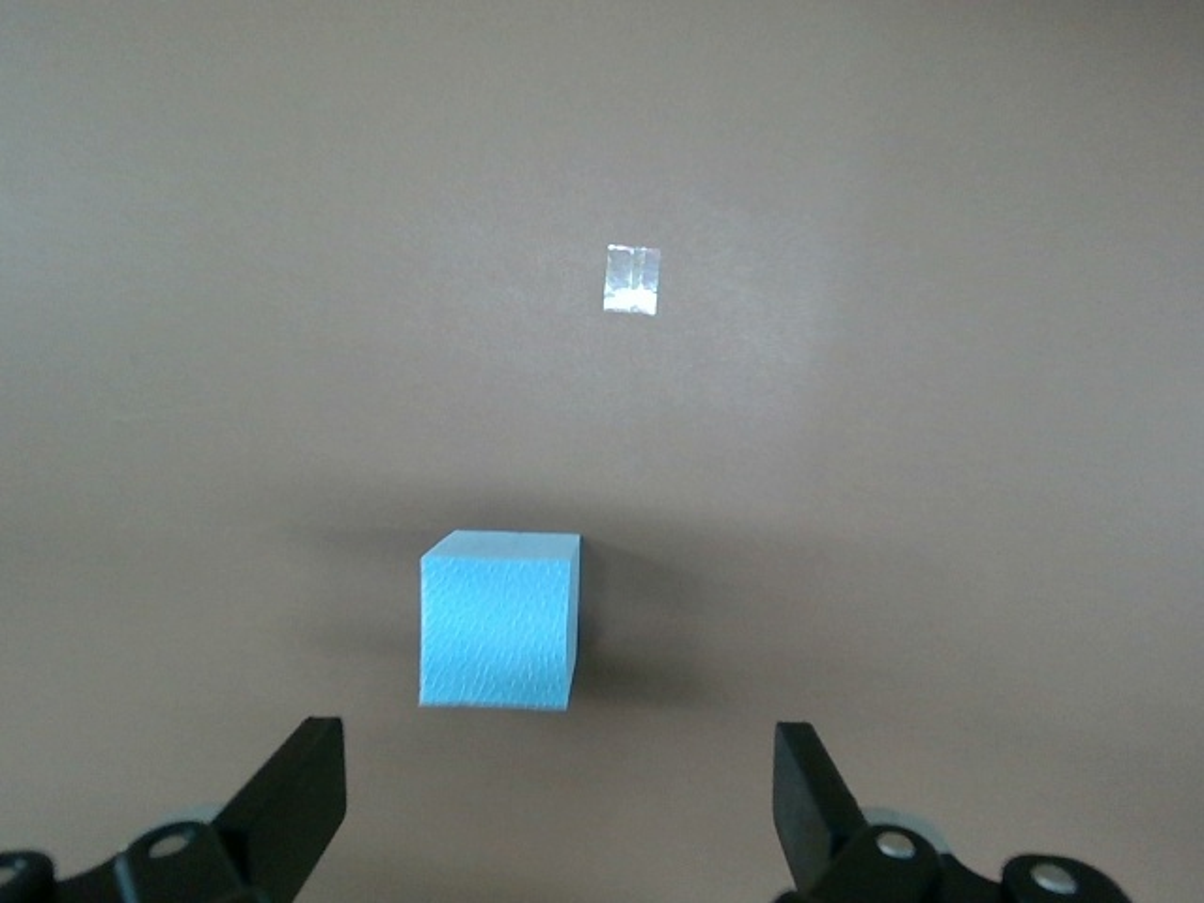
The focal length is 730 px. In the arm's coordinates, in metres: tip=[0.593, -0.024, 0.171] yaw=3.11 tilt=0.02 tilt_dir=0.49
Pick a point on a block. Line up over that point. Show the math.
Block: at (499, 619)
Going straight down, the gripper lands at: (594, 552)
Offset right in the image ≈ -0.035 m
Offset up in the image ≈ -0.011 m
Image right, in the arm's axes = (cos(yaw), sin(yaw)) = (cos(3.11), sin(3.11)) = (-1.000, 0.032)
Image up, in the arm's axes = (-sin(yaw), cos(yaw)) = (-0.032, -1.000)
Move = offset right × image right + offset up × image up = -0.035 × (-1.000, 0.032) + (-0.011) × (-0.032, -1.000) = (0.035, 0.010) m
New position = tip + move = (0.593, -0.024) + (0.035, 0.010) = (0.628, -0.014) m
Distance to move = √(0.035² + 0.010²) = 0.036 m
Lined up already (within 0.02 m)? 0.036 ≥ 0.02, so no
